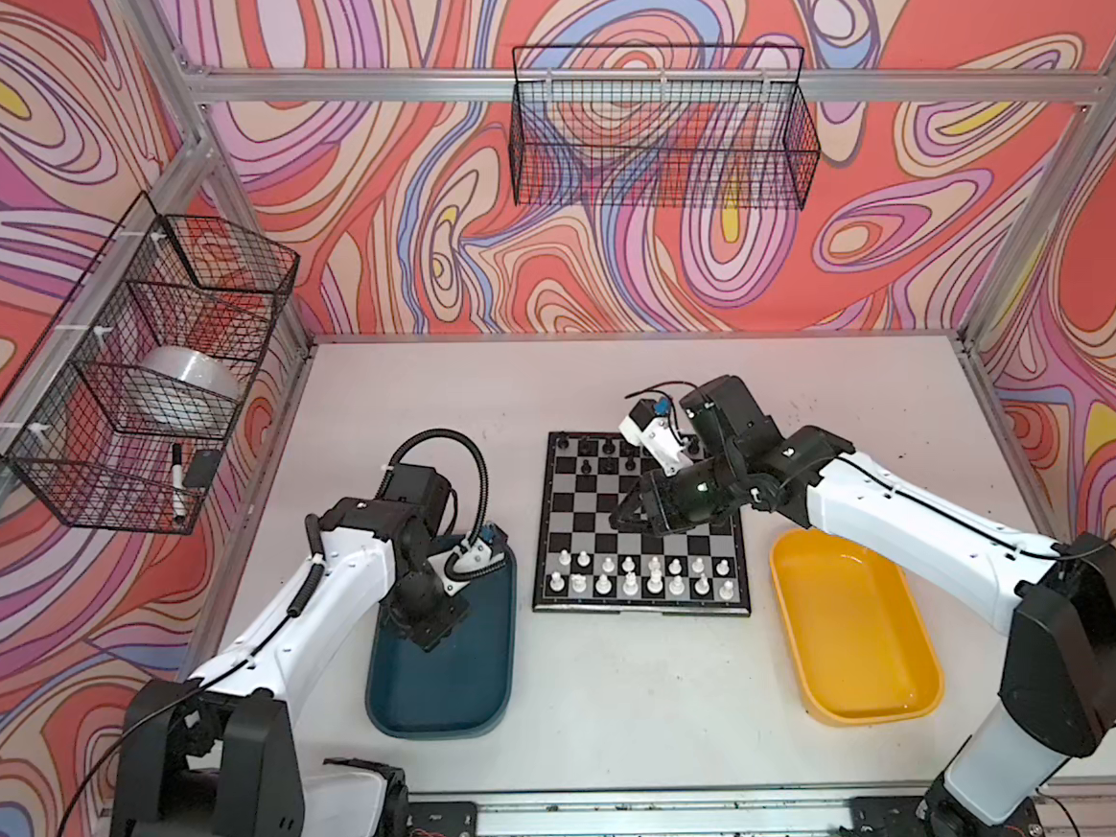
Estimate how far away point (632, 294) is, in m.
1.221
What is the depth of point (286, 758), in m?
0.431
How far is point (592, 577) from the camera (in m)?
0.925
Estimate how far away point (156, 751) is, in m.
0.413
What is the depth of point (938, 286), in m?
1.223
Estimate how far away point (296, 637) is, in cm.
48.1
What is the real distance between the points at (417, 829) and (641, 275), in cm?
84.7
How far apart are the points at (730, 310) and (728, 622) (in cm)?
56.3
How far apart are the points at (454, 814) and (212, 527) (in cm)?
53.6
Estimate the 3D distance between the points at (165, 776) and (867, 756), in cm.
72.0
